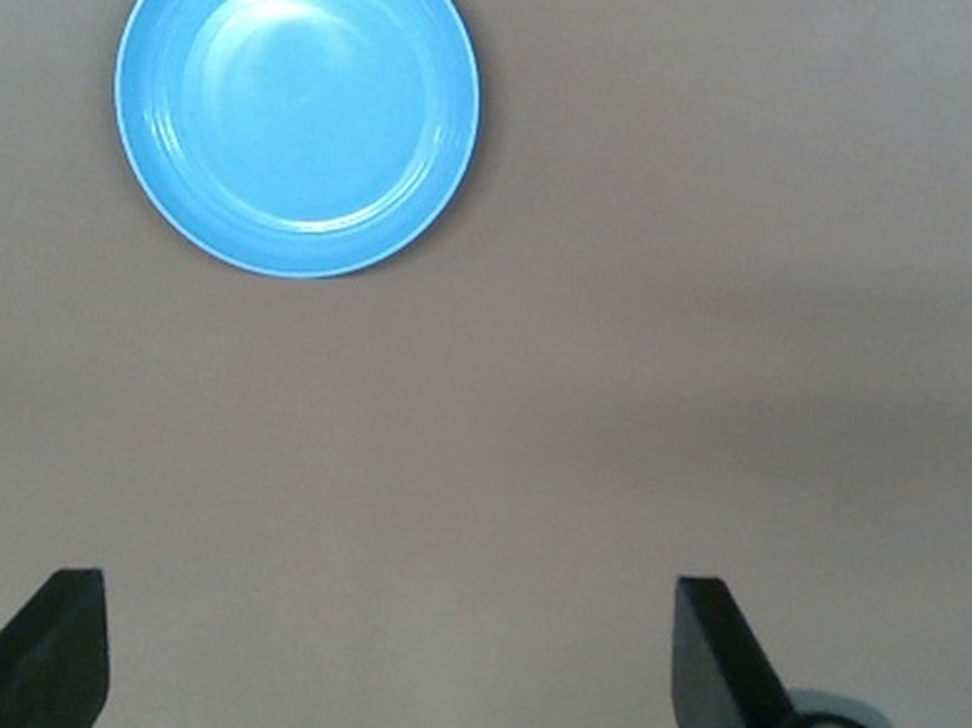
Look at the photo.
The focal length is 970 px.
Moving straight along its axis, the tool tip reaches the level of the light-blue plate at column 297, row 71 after 39 cm.
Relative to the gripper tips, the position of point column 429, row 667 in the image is lower.
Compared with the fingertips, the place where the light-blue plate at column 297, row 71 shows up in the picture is higher.
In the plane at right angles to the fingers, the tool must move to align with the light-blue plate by 8 cm left and 11 cm up.
